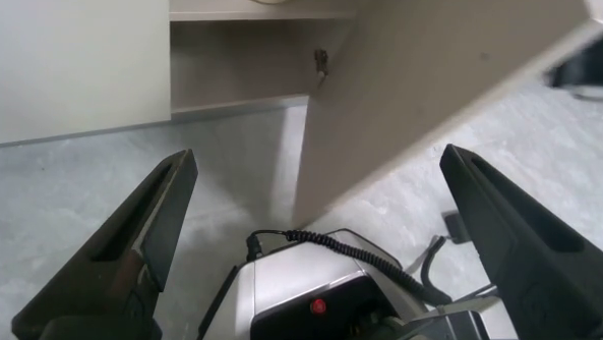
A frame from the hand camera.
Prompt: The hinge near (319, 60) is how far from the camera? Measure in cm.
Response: About 80.2cm.

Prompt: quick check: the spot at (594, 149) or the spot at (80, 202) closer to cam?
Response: The spot at (80, 202).

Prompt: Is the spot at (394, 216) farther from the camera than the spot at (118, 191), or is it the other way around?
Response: The spot at (394, 216).

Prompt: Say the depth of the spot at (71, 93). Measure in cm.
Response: About 57.8cm.

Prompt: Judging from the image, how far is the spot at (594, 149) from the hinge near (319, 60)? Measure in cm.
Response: About 143.8cm.

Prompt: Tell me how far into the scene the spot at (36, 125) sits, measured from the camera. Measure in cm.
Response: About 61.8cm.

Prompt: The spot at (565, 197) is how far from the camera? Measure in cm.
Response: About 127.3cm.

